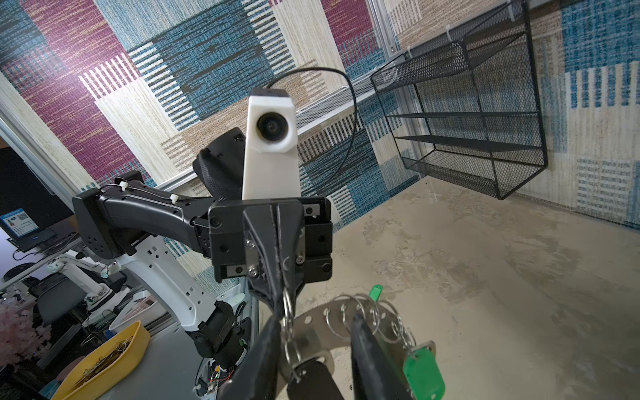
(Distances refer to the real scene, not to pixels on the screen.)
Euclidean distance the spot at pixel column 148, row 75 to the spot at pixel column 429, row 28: 74.9 cm
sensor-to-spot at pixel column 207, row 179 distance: 24.8 cm
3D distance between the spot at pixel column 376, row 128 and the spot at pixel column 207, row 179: 67.5 cm
